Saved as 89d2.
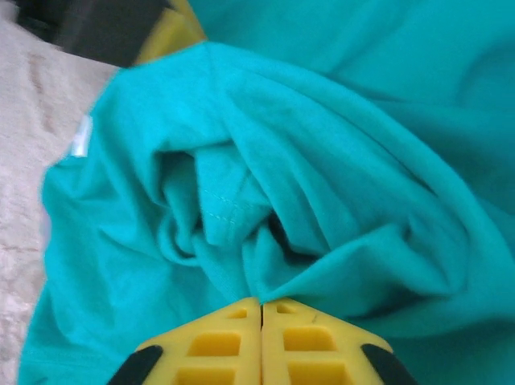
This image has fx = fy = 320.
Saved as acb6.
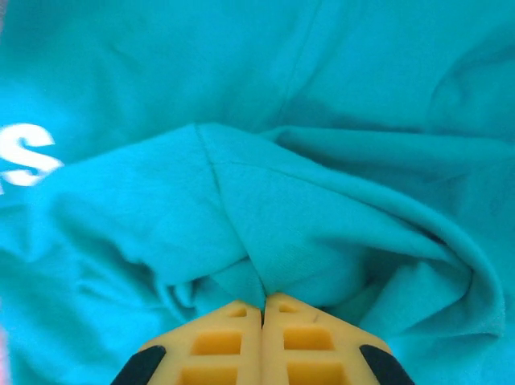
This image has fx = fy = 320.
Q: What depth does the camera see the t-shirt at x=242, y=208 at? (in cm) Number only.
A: 10.2
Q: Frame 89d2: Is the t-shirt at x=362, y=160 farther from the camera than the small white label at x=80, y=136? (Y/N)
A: N
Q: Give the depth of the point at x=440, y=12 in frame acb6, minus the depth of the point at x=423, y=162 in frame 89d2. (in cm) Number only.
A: 4.9
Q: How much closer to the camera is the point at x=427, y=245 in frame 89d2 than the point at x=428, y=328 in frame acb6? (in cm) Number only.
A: 2.8
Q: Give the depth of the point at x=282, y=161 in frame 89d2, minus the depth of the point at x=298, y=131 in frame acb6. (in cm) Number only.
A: -4.4
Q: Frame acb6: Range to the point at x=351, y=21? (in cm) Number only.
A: 15.0
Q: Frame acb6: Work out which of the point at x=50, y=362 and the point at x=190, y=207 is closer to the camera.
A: point at x=190, y=207
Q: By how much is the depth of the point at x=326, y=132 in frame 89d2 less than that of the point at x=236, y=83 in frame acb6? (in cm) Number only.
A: 5.9
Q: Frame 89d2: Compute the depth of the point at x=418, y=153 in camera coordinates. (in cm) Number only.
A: 9.6
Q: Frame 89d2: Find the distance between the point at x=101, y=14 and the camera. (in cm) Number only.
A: 13.6
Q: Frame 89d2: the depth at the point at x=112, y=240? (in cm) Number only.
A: 17.8
